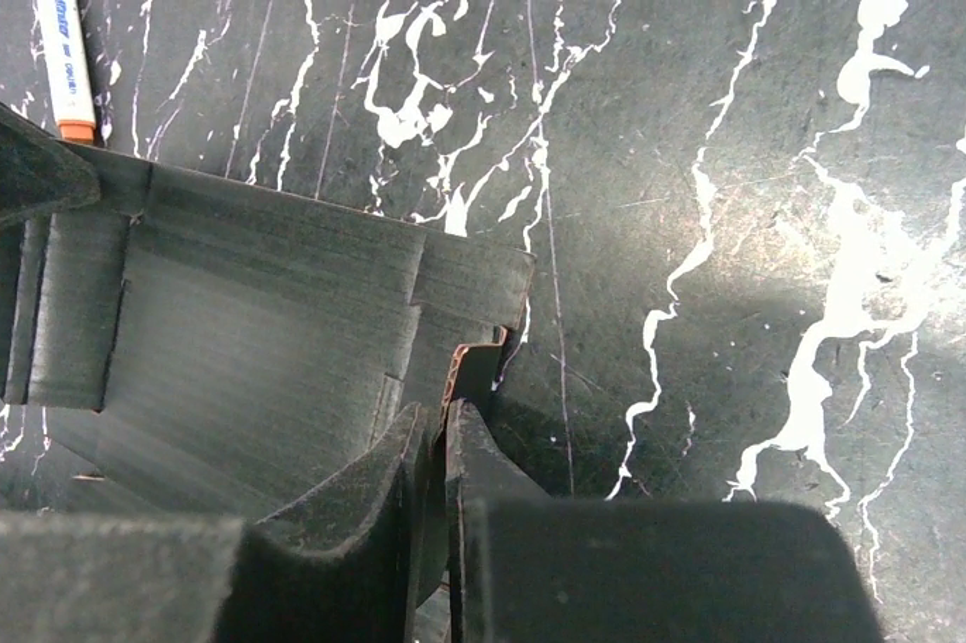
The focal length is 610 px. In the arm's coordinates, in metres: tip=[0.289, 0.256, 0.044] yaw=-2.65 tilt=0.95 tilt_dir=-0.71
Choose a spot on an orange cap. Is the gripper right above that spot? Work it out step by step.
Orange cap: pixel (74, 126)
Where the gripper would land: (487, 404)
Offset right in the image ≈ -0.168 m
Offset up in the image ≈ 0.101 m
Image right, in the arm's axes = (cos(yaw), sin(yaw)) = (cos(-2.65), sin(-2.65)) = (-0.882, -0.472)
Image up, in the arm's axes = (-sin(yaw), cos(yaw)) = (0.472, -0.882)
Move = offset right × image right + offset up × image up = -0.168 × (-0.882, -0.472) + 0.101 × (0.472, -0.882) = (0.196, -0.010) m
Goal = tip + move = (0.289, 0.256) + (0.196, -0.010) = (0.485, 0.246) m
Length of the move = √(0.196² + (-0.010)²) = 0.196 m
Lined up (within 0.02 m)? 0.196 ≥ 0.02, so no
